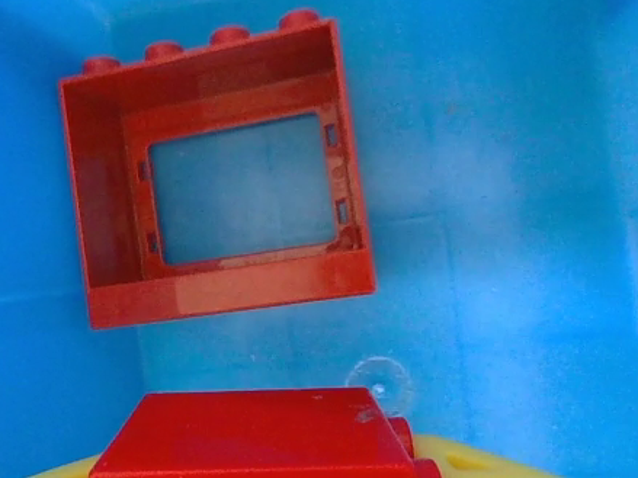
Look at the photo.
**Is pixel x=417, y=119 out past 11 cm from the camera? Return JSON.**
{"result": true}

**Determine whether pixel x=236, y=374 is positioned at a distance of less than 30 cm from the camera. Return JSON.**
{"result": true}

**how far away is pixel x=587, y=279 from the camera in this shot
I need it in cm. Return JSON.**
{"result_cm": 14.3}

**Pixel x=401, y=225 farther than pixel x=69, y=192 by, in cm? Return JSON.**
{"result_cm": 2.2}

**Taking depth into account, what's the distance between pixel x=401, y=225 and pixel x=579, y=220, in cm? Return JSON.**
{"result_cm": 4.2}

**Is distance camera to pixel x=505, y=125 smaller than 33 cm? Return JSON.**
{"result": true}

